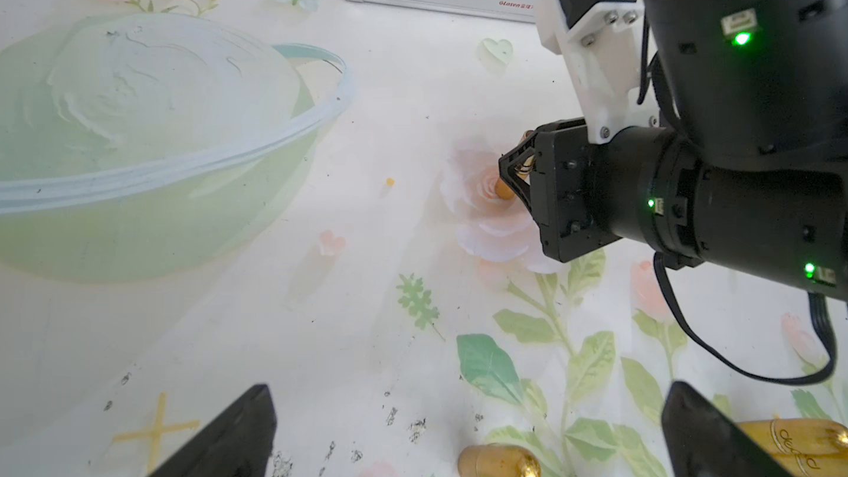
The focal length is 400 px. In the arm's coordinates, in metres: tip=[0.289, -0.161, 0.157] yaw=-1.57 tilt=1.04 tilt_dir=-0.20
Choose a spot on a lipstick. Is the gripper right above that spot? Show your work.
Lipstick: pixel (503, 190)
Spot straight below the gripper: (383, 424)
Offset right in the picture ≈ 0.078 m
Offset up in the picture ≈ 0.155 m
Picture right, in the arm's axes = (cos(yaw), sin(yaw)) = (cos(-1.57), sin(-1.57)) = (0.001, -1.000)
Picture up, in the arm's axes = (-sin(yaw), cos(yaw)) = (1.000, 0.001)
Move = offset right · picture right + offset up · picture up = 0.078 · (0.001, -1.000) + 0.155 · (1.000, 0.001) = (0.155, -0.078) m
New position = tip + move = (0.289, -0.161) + (0.155, -0.078) = (0.444, -0.239) m
Length of the move = √(0.155² + (-0.078)²) = 0.174 m
Lined up (within 0.02 m)? 0.174 ≥ 0.02, so no
